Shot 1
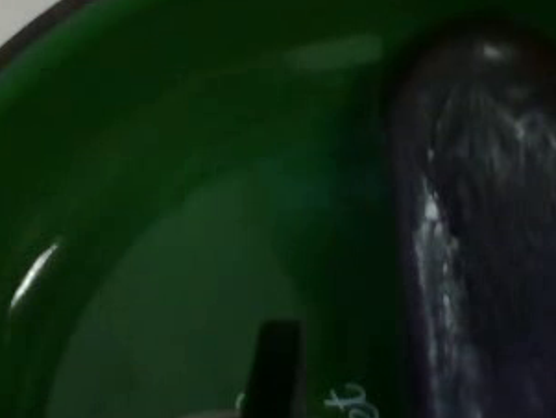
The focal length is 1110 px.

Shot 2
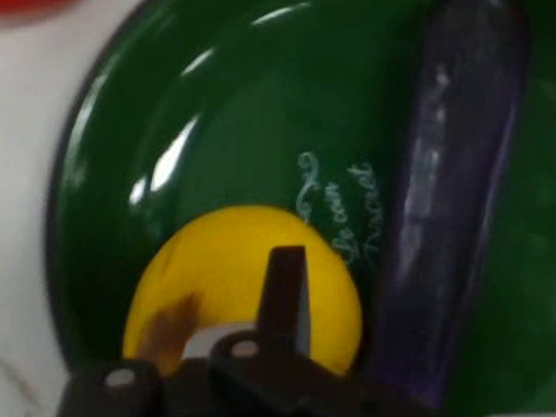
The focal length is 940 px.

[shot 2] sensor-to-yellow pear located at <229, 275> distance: 0.279 m
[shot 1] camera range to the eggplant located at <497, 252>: 0.196 m
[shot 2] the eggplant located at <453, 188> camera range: 0.309 m
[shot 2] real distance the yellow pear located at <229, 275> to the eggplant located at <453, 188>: 0.082 m
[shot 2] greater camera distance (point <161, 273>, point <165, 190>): Point <165, 190>
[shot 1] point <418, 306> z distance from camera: 0.199 m
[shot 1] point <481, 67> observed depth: 0.199 m
